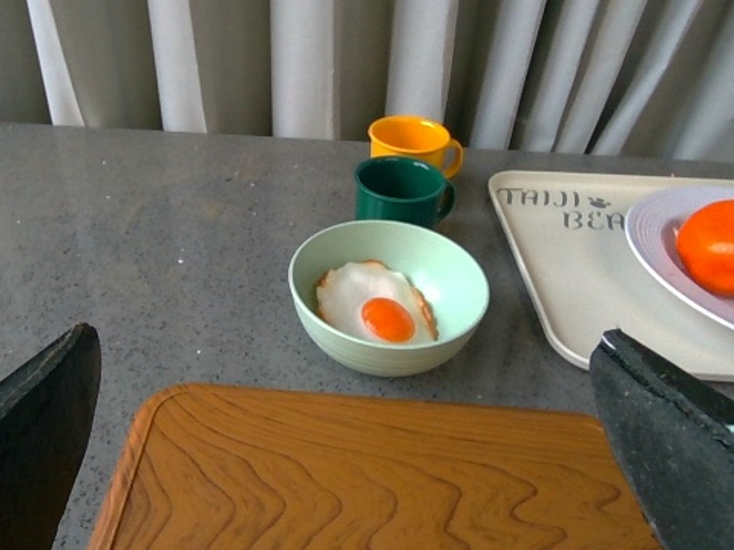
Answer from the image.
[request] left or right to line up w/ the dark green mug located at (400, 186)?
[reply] Right
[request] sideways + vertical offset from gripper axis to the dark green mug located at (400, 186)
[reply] Right 9 centimetres; down 17 centimetres
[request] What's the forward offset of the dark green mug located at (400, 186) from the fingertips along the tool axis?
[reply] 39 centimetres
